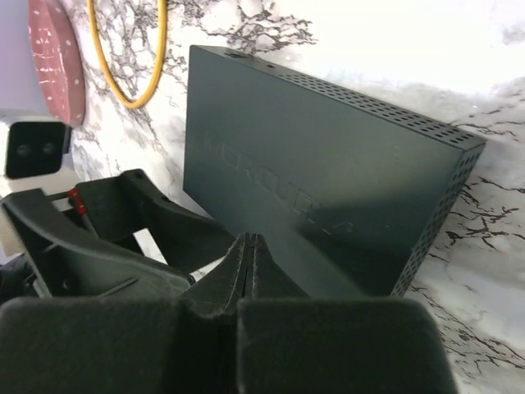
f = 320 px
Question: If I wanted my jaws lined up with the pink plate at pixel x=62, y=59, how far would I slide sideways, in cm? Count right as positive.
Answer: -24.7

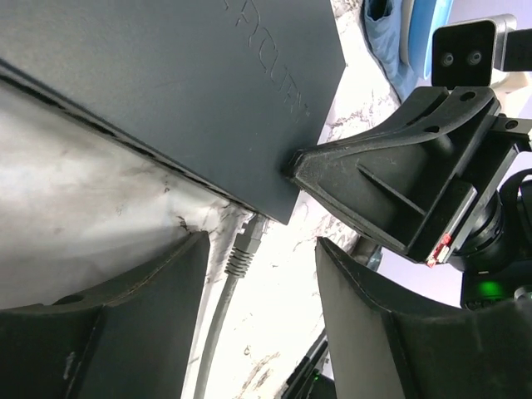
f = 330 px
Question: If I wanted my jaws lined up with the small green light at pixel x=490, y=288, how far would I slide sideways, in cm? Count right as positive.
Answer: +17.3

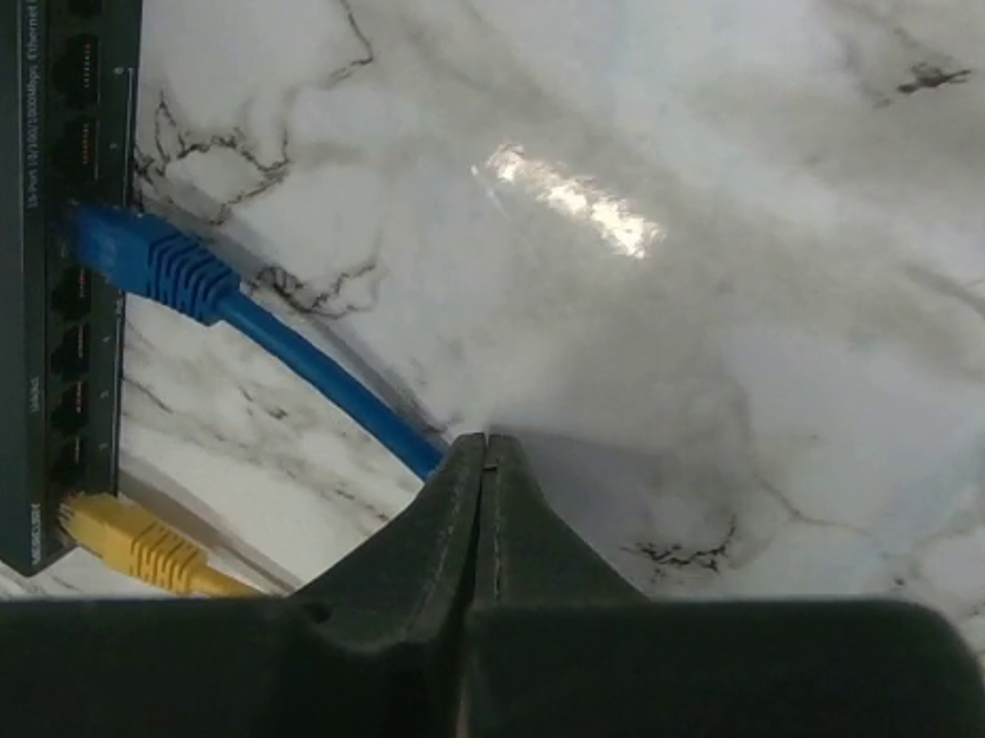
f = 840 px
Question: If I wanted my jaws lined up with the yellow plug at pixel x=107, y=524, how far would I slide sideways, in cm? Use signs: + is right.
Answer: -8.8

